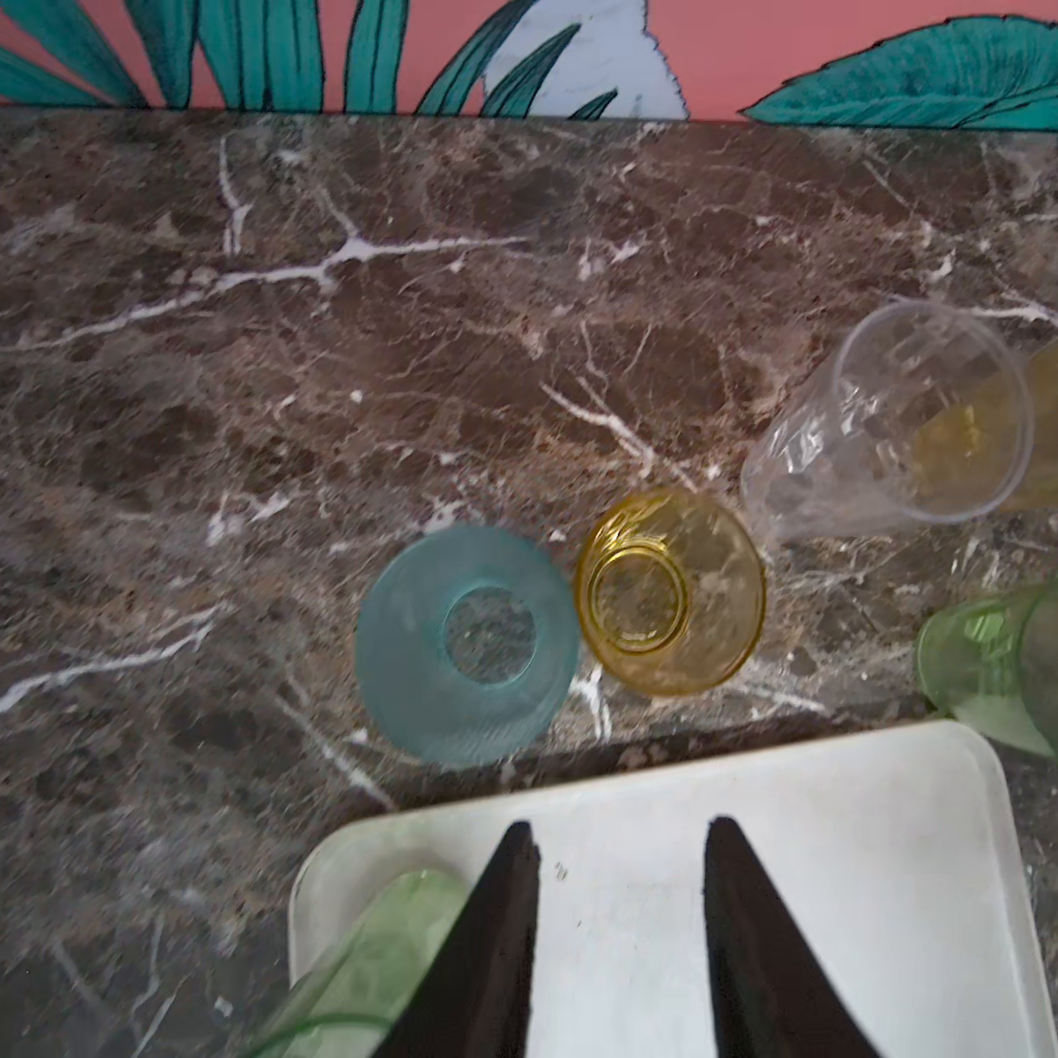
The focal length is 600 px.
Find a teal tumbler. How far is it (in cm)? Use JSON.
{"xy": [465, 619], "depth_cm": 21.9}
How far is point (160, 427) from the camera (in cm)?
32.3
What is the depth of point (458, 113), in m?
0.393
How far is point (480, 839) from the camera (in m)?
0.307
